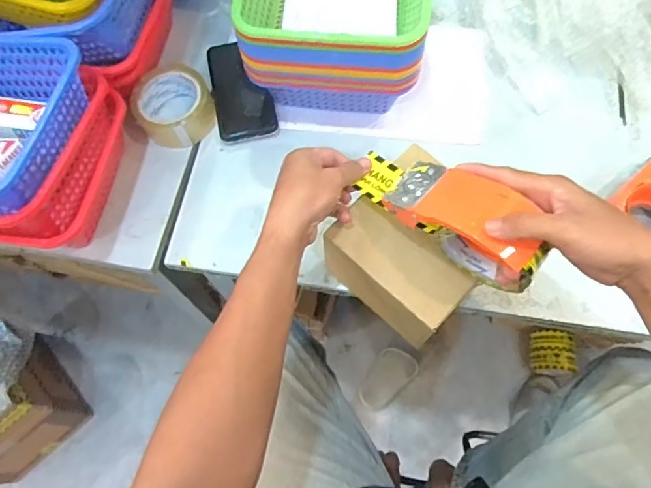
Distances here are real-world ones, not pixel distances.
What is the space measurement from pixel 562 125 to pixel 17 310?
143.6cm

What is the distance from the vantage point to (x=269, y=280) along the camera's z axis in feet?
1.399

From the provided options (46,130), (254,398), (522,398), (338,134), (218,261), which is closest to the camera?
(254,398)

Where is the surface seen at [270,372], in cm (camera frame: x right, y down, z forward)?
(-4.5, 10.6, 41.2)

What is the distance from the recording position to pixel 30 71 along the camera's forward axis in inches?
24.04

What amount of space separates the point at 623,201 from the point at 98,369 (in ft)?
4.051

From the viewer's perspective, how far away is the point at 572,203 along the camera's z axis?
0.400m

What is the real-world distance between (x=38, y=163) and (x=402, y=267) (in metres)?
0.398

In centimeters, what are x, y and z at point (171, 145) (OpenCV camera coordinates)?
(-21.0, -13.5, 68.6)

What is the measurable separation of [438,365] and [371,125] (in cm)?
78.4

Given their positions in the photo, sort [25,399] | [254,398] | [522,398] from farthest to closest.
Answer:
[522,398] > [25,399] > [254,398]

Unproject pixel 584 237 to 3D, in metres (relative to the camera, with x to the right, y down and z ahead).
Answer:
(0.192, -0.005, 0.371)

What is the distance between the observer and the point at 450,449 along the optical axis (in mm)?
1213

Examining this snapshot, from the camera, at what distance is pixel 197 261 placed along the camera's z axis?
2.084 ft

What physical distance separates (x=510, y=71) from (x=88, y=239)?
0.610m

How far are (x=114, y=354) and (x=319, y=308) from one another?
0.608m

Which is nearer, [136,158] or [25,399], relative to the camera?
[136,158]

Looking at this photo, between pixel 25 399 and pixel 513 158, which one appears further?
pixel 25 399

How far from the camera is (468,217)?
42.4cm

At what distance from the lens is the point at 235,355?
1.259ft

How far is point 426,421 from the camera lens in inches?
49.00

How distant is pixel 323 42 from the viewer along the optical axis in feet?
1.804

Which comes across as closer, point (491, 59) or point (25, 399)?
point (491, 59)
